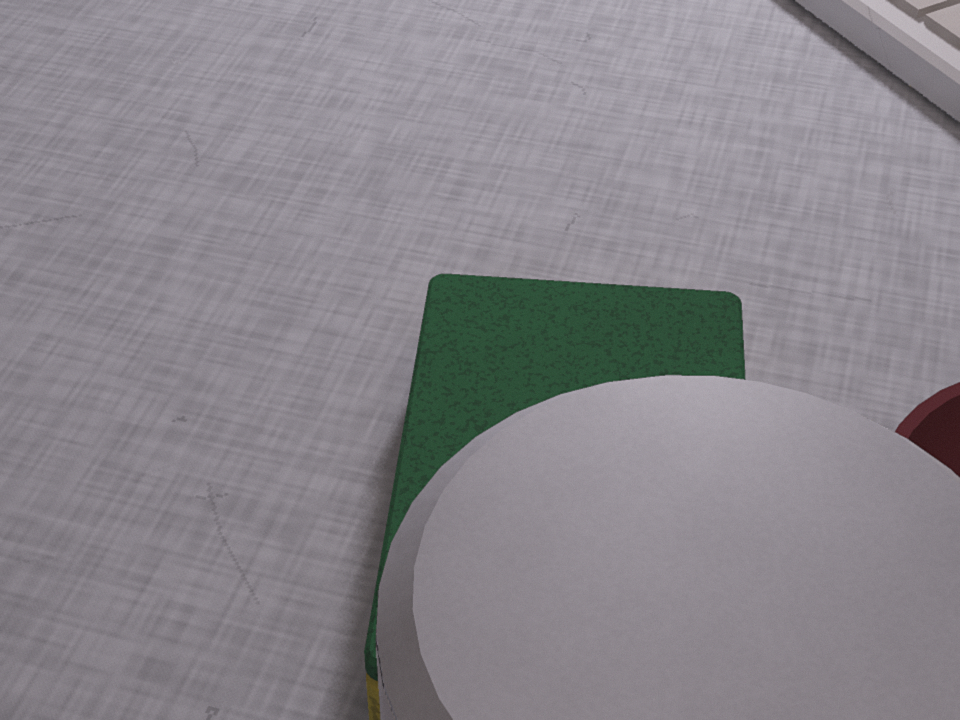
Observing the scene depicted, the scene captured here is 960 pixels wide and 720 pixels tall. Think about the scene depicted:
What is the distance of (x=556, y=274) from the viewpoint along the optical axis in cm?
37.3

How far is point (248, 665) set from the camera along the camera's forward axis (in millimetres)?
290

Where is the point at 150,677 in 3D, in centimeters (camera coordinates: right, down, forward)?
(-6.1, 5.9, 28.8)

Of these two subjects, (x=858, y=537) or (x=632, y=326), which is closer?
(x=858, y=537)

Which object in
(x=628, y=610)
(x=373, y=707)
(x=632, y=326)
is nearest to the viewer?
(x=628, y=610)

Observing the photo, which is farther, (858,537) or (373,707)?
(373,707)

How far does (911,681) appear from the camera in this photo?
0.16 m

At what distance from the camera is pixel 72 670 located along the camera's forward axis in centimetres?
28.9

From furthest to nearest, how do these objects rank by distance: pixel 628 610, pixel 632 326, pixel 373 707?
pixel 632 326, pixel 373 707, pixel 628 610

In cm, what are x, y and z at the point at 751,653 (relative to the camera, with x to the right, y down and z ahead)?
(2.8, 3.0, 16.0)

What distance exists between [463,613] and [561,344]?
16.0 centimetres

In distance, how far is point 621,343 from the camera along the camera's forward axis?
12.56 inches

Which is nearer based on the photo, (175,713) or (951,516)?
(951,516)

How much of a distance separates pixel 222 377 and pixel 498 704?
8.00 inches

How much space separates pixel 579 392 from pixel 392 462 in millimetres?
145

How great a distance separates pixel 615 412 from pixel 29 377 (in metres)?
0.20

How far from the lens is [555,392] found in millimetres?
308

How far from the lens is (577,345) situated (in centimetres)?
31.8

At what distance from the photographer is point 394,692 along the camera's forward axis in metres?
0.16

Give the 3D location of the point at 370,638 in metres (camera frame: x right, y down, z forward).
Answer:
(-0.019, 0.048, 0.265)

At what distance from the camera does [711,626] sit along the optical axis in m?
0.16

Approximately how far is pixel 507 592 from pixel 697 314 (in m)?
0.17

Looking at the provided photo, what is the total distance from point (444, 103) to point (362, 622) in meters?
0.18
